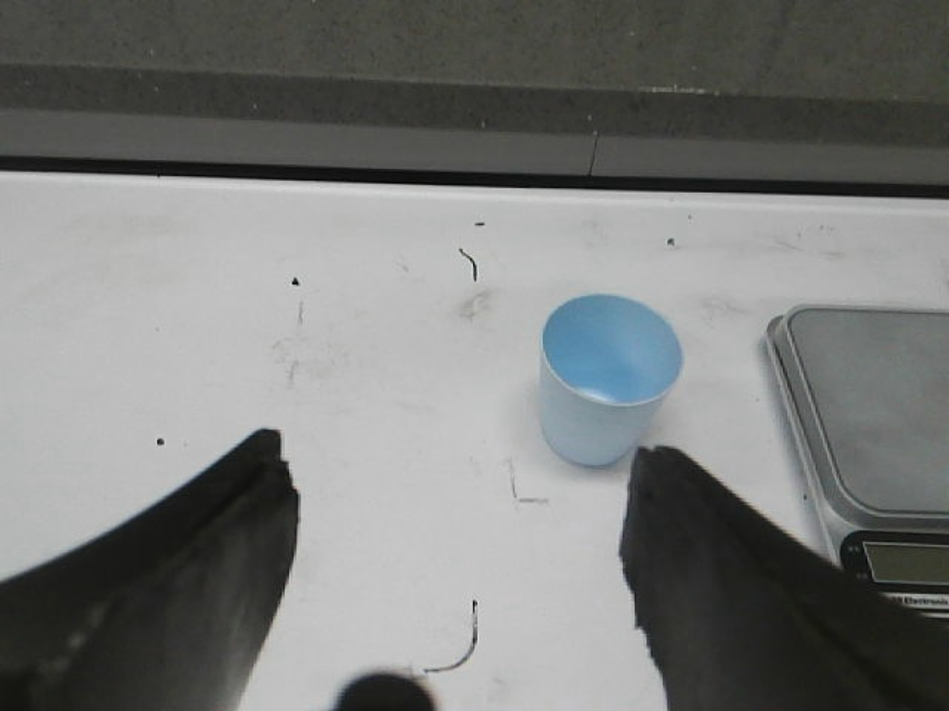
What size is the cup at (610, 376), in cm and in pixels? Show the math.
Actual span ≈ 9.7 cm
Edges: (606, 463), (614, 295)
Span in pixels = √((614 - 606)² + (463 - 295)²) = 168 px
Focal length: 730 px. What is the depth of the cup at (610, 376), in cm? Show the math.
Depth = focal length × actual span / span in pixels = 730 × 9.7 / 168 = 42.1 cm
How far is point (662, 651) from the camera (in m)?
0.100
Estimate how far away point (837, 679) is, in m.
0.066
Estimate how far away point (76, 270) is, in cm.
50.8
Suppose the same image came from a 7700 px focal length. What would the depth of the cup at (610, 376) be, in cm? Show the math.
Depth = focal length × actual span / span in pixels = 7700 × 9.7 / 168 = 444.6 cm
